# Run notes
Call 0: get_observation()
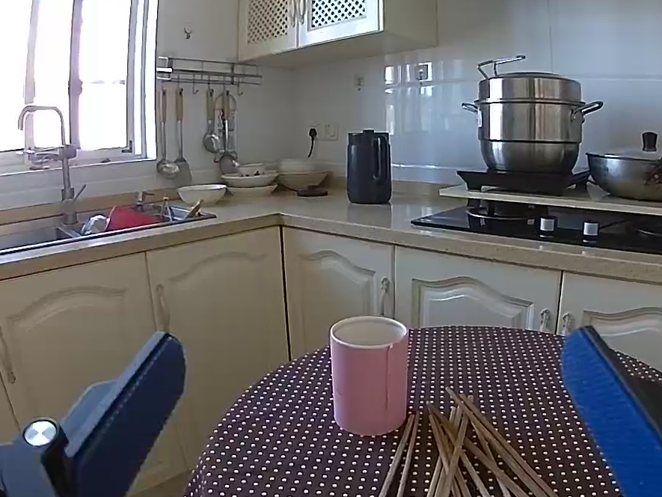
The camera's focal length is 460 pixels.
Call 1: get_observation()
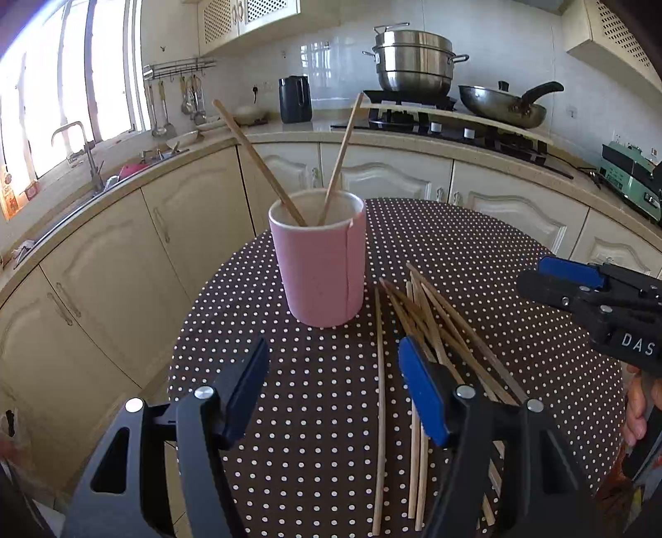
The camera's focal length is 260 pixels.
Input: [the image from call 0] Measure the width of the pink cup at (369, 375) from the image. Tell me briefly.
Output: 0.077m wide.
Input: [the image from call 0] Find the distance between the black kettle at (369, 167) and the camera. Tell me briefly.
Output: It's about 1.416m away.
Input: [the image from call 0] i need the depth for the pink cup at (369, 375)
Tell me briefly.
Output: Looks like 0.431m.
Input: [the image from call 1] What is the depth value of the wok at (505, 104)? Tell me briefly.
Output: Looks like 0.459m.
